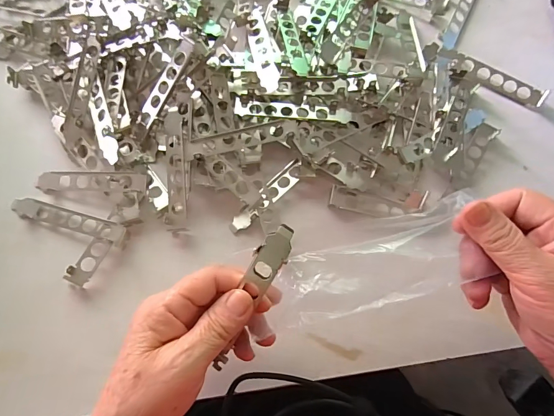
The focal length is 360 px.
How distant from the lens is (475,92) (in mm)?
402

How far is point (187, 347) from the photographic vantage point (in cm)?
21.8

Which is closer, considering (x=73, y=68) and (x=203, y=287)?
(x=203, y=287)

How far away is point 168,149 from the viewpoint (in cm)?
34.9

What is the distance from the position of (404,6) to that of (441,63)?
3.55 inches

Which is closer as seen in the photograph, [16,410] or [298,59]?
[16,410]

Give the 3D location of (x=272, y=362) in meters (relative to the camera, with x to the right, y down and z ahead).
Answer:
(-0.005, 0.132, 0.306)

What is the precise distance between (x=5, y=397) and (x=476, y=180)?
1.564 feet

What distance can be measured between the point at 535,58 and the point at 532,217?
11.18 inches

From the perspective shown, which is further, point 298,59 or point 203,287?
point 298,59

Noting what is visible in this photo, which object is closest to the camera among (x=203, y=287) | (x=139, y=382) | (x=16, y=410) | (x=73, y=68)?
(x=139, y=382)

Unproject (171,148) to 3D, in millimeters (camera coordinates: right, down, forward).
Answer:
(-103, -57, 351)

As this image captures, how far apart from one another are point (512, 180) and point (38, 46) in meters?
0.516

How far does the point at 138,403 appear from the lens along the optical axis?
205 millimetres

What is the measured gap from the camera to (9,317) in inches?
12.54

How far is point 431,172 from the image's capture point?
0.376m

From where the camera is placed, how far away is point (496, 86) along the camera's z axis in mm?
411

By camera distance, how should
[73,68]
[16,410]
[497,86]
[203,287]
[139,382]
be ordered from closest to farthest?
[139,382] < [203,287] < [16,410] < [73,68] < [497,86]

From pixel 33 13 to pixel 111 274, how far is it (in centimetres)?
31.7

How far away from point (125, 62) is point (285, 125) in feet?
0.591

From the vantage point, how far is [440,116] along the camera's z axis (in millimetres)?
384

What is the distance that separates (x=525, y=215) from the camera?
256 millimetres

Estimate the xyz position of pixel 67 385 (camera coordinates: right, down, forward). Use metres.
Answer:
(-0.176, 0.149, 0.294)
